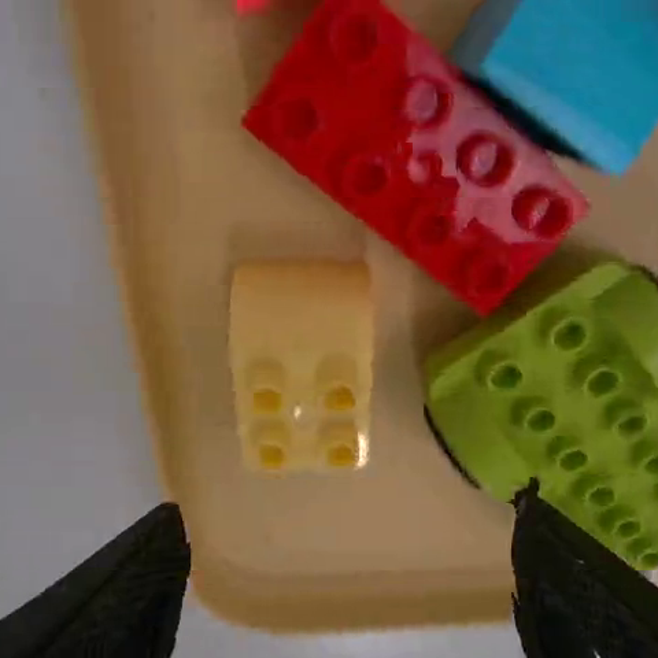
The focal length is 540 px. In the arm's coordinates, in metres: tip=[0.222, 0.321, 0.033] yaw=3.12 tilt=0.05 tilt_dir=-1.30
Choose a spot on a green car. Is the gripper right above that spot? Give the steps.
Green car: pixel (596, 418)
Going straight down, the gripper lands at: (352, 410)
Gap right in the picture ≈ 0.060 m
Gap up in the picture ≈ -0.002 m
Picture right, in the arm's axes = (cos(yaw), sin(yaw)) = (cos(3.12), sin(3.12)) = (-1.000, 0.022)
Picture up, in the arm's axes = (-sin(yaw), cos(yaw)) = (-0.022, -1.000)
Move = gap right × picture right + gap up × picture up = 0.060 × (-1.000, 0.022) + (-0.002) × (-0.022, -1.000) = (-0.060, 0.003) m
New position = tip + move = (0.222, 0.321) + (-0.060, 0.003) = (0.162, 0.324) m
Length of the move = √((-0.060)² + 0.003²) = 0.060 m
Lined up (within 0.02 m)? 0.060 ≥ 0.02, so no
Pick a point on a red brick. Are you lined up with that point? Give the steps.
Red brick: pixel (411, 151)
Going straight down, the gripper lands at: (352, 410)
Gap right in the picture ≈ 0.012 m
Gap up in the picture ≈ 0.061 m
Picture right, in the arm's axes = (cos(yaw), sin(yaw)) = (cos(3.12), sin(3.12)) = (-1.000, 0.022)
Picture up, in the arm's axes = (-sin(yaw), cos(yaw)) = (-0.022, -1.000)
Move = gap right × picture right + gap up × picture up = 0.012 × (-1.000, 0.022) + 0.061 × (-0.022, -1.000) = (-0.013, -0.061) m
New position = tip + move = (0.222, 0.321) + (-0.013, -0.061) = (0.209, 0.260) m
Length of the move = √((-0.013)² + (-0.061)²) = 0.062 m
Lined up (within 0.02 m)? 0.062 ≥ 0.02, so no
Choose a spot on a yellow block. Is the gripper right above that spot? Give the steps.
Yellow block: pixel (303, 372)
Going straight down, the gripper lands at: (352, 410)
Gap right in the picture ≈ -0.011 m
Gap up in the picture ≈ 0.012 m
Picture right, in the arm's axes = (cos(yaw), sin(yaw)) = (cos(3.12), sin(3.12)) = (-1.000, 0.022)
Picture up, in the arm's axes = (-sin(yaw), cos(yaw)) = (-0.022, -1.000)
Move = gap right × picture right + gap up × picture up = -0.011 × (-1.000, 0.022) + 0.012 × (-0.022, -1.000) = (0.011, -0.012) m
New position = tip + move = (0.222, 0.321) + (0.011, -0.012) = (0.233, 0.309) m
Length of the move = √(0.011² + (-0.012)²) = 0.016 m
Lined up (within 0.02 m)? 0.016 < 0.02, so yes
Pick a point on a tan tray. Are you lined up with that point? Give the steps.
Tan tray: pixel (365, 603)
Going straight down, the gripper lands at: (352, 410)
Gap right in the picture ≈ 0.005 m
Gap up in the picture ≈ -0.090 m
Picture right, in the arm's axes = (cos(yaw), sin(yaw)) = (cos(3.12), sin(3.12)) = (-1.000, 0.022)
Picture up, in the arm's axes = (-sin(yaw), cos(yaw)) = (-0.022, -1.000)
Move = gap right × picture right + gap up × picture up = 0.005 × (-1.000, 0.022) + (-0.090) × (-0.022, -1.000) = (-0.003, 0.090) m
New position = tip + move = (0.222, 0.321) + (-0.003, 0.090) = (0.219, 0.411) m
Length of the move = √((-0.003)² + 0.090²) = 0.090 m
Lined up (within 0.02 m)? 0.090 ≥ 0.02, so no
